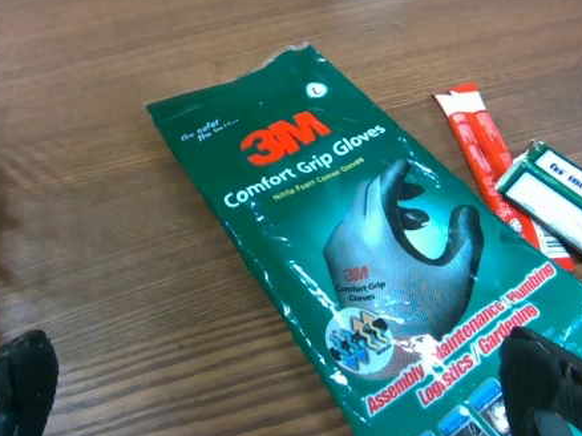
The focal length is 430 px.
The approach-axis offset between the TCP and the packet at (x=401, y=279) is 10.6 cm.
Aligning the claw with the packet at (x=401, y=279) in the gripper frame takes 6.1 cm right and 5.9 cm down.
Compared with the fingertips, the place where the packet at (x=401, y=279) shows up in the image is higher.
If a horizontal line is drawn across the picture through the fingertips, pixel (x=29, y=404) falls below it.
